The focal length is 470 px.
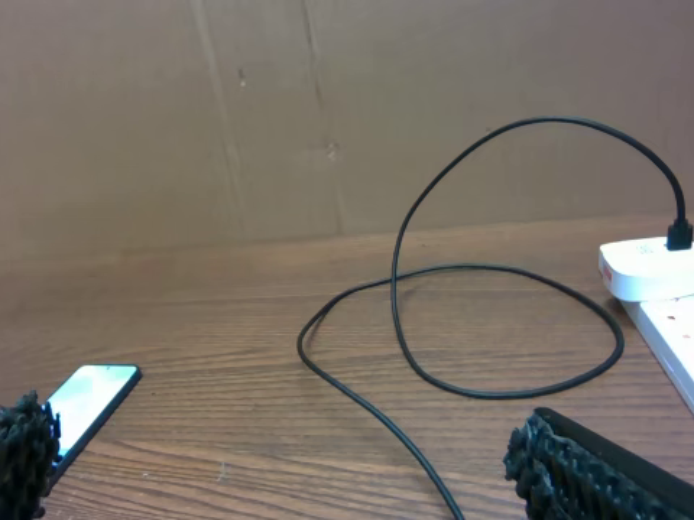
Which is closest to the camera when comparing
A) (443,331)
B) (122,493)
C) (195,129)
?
(122,493)

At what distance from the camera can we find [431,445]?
31.7 centimetres

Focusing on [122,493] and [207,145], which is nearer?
[122,493]

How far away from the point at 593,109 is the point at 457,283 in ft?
0.813

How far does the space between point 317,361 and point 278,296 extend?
13.4 centimetres

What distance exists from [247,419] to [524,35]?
47.8cm

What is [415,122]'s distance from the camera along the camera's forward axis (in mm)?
578

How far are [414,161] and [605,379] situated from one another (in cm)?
33.9

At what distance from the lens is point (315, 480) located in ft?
0.996

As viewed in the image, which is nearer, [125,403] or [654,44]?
[125,403]

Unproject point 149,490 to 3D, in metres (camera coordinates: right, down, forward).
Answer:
(-0.137, 0.160, 0.312)

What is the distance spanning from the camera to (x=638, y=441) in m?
0.302

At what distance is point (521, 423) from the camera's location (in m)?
0.324

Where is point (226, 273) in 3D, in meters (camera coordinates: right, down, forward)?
(-0.160, 0.018, 0.608)

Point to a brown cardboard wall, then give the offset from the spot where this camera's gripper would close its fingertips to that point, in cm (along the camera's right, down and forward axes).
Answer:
(273,116), offset (-8.6, -22.3, 51.3)

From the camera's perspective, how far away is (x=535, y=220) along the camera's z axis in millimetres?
602

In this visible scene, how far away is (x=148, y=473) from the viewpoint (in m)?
0.327

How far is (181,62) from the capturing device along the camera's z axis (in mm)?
600
